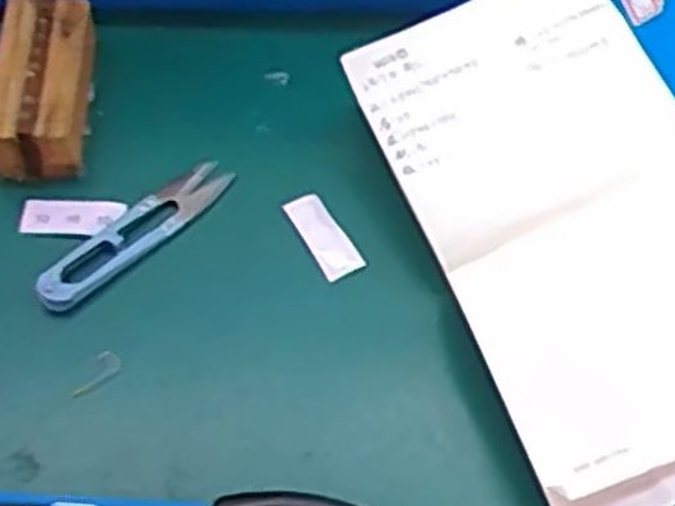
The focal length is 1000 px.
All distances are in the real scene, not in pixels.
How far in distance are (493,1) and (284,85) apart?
0.115m

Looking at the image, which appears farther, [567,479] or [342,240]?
[342,240]

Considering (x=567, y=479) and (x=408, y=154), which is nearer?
(x=567, y=479)

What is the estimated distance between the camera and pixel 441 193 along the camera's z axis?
445 millimetres

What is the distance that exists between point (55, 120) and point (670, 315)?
0.286 metres

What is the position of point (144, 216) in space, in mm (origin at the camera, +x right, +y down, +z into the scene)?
(-89, -17, 459)

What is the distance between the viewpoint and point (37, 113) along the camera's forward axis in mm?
454

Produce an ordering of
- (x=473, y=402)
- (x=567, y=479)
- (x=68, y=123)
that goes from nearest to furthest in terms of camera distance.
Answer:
(x=567, y=479) < (x=473, y=402) < (x=68, y=123)

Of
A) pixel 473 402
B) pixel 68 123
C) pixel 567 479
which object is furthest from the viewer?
pixel 68 123

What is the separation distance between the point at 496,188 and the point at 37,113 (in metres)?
0.210

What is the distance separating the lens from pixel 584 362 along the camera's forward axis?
1.323ft

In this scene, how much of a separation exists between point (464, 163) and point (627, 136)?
2.84 inches

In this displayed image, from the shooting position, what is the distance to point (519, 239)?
435 millimetres

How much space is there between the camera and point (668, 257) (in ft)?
1.351

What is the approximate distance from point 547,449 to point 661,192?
0.405 ft

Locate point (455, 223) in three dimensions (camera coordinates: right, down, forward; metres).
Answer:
(0.052, -0.013, 0.441)

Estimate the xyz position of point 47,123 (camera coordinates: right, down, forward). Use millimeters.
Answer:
(-133, -59, 457)

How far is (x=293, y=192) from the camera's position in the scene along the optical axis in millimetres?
477

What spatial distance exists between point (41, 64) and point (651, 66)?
28.4 centimetres

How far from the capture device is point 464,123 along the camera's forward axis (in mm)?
458

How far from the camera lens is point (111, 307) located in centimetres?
44.0

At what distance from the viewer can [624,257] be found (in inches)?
16.44
